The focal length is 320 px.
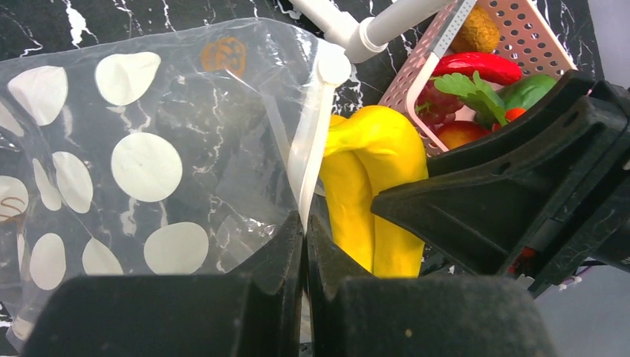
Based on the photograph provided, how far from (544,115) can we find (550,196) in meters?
0.057

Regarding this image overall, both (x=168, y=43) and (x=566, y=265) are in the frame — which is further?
(x=168, y=43)

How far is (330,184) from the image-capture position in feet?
0.686

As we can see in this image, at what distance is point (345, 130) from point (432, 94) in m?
0.221

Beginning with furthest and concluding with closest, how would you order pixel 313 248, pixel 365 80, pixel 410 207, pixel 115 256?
pixel 365 80 → pixel 115 256 → pixel 410 207 → pixel 313 248

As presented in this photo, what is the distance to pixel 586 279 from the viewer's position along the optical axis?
0.527 metres

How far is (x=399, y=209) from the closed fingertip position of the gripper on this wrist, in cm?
7.1

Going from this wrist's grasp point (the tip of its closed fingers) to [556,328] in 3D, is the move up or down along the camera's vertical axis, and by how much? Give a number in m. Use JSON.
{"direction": "down", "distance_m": 0.213}

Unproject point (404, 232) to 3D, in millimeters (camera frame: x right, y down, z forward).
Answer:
(62, 33, 208)

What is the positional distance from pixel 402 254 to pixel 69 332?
0.665 ft

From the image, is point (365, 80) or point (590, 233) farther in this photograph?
point (365, 80)

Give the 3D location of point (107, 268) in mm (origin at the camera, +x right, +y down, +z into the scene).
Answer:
(-161, 70, 254)

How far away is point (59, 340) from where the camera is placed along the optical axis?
0.029 m

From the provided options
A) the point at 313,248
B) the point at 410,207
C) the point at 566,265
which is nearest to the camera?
the point at 313,248

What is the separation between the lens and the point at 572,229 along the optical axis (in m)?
0.137

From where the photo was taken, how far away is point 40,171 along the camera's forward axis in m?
0.235

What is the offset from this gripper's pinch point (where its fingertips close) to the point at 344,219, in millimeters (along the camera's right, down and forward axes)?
(26, 7, 67)

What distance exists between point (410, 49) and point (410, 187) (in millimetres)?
262

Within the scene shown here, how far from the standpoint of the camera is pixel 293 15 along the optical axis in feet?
1.057

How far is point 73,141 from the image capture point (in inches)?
9.37

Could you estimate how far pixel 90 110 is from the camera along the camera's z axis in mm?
245

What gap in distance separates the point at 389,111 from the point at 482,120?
10.64 inches

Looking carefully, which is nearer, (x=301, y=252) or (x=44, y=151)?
(x=301, y=252)

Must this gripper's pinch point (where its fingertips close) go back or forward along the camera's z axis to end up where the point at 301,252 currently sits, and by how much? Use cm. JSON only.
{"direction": "back", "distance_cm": 3.4}

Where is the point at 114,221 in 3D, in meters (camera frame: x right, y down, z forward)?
(-0.156, 0.032, 0.255)

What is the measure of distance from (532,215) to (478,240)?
3.3cm

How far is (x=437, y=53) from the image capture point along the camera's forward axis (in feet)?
0.946
